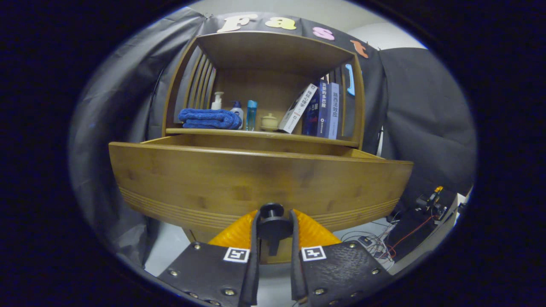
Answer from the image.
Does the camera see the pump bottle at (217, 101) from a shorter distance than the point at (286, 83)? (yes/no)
Yes.
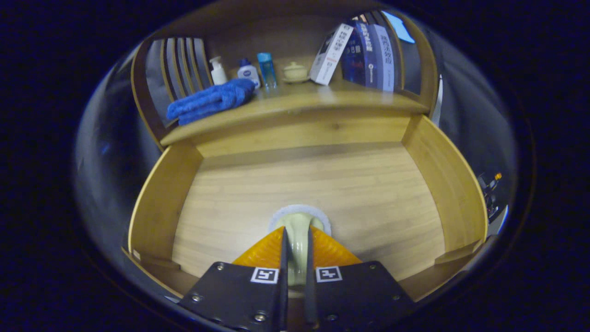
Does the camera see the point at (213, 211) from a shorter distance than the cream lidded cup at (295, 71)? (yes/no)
Yes.
